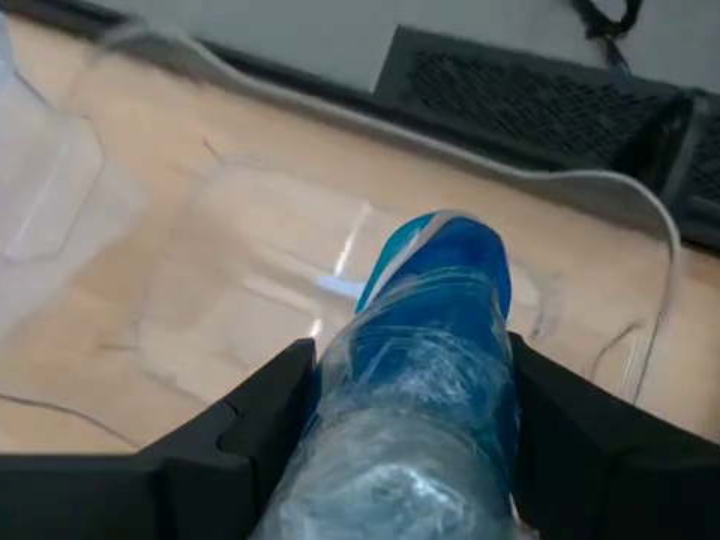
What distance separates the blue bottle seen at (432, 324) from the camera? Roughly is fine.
Maybe 9 cm.
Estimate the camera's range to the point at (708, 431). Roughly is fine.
Close to 26 cm.
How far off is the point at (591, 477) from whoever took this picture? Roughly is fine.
Close to 6 cm.
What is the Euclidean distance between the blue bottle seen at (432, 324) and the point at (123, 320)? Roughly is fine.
About 26 cm apart.
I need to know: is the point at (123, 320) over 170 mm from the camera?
yes
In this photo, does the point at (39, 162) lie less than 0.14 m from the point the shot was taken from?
no
